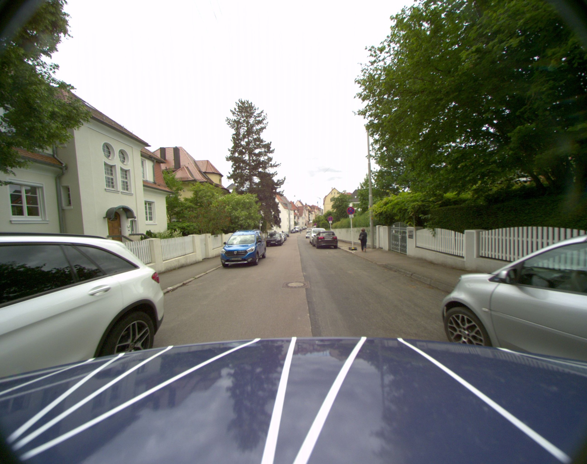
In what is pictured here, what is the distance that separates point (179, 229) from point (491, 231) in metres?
21.2

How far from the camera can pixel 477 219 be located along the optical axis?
691cm

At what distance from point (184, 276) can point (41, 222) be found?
7653 mm

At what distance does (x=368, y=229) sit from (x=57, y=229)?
61.9 feet

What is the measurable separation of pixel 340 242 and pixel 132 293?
2594cm

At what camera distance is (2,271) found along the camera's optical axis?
1.47m

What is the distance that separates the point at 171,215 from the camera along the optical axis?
21134mm

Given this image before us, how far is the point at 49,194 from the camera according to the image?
9869mm

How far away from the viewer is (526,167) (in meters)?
6.89

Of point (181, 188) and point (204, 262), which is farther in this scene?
point (181, 188)

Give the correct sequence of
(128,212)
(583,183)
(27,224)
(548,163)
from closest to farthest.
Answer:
1. (548,163)
2. (583,183)
3. (27,224)
4. (128,212)

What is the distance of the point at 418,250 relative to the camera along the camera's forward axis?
9766 mm

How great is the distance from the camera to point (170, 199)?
22.8m

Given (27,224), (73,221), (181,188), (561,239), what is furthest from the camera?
(181,188)

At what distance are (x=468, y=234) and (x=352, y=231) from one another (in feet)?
47.1

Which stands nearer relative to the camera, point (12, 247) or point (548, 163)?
point (548, 163)

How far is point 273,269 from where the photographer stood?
9226mm

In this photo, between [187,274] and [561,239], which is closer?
[561,239]

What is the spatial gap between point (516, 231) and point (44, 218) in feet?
60.1

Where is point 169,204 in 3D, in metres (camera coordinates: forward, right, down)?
(19.80, -12.07, -2.85)

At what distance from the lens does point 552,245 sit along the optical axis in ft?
15.2

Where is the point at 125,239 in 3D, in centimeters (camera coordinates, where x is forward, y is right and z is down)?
(1158, -952, 31)

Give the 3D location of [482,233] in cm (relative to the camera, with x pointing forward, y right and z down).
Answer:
(686, 625, -4)
